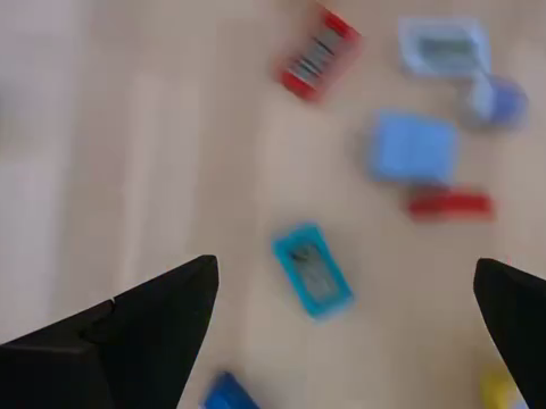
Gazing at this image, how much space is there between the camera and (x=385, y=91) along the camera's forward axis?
0.925 feet

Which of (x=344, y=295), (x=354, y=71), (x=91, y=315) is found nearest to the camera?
(x=91, y=315)

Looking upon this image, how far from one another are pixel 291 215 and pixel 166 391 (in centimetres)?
20.2

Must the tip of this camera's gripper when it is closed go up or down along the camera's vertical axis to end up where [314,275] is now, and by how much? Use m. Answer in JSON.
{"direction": "down", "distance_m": 0.031}

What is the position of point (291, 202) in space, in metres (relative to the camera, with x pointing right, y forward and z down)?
(0.015, 0.278, -0.001)

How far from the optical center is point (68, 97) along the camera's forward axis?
284mm

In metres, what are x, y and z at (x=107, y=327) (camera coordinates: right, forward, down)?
(-0.028, 0.066, 0.021)

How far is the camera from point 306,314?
27.3 centimetres

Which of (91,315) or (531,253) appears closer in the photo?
(91,315)

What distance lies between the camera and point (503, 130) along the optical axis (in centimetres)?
27.9

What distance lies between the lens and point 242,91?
0.283m

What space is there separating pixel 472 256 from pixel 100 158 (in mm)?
291

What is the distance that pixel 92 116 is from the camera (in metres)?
0.283

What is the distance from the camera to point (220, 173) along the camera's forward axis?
280 mm

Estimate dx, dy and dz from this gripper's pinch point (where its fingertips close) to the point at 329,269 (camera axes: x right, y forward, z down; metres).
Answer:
(0.020, 0.154, 0.027)

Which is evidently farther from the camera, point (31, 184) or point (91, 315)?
point (31, 184)

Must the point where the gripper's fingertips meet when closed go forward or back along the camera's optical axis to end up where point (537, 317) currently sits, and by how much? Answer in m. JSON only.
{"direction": "back", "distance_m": 0.034}

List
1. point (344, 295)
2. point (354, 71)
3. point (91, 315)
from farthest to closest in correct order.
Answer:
point (354, 71) > point (344, 295) > point (91, 315)

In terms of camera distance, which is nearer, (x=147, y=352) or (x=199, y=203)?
(x=147, y=352)

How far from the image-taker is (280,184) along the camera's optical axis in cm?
27.9

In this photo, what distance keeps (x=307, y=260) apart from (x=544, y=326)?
19.4 centimetres

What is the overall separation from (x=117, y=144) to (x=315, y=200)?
0.151m

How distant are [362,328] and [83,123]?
256 millimetres

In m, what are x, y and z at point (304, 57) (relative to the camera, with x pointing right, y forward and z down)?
(0.024, 0.272, -0.109)

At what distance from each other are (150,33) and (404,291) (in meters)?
0.274

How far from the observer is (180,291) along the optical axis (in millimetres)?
86

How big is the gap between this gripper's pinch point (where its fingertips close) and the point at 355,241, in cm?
17.3
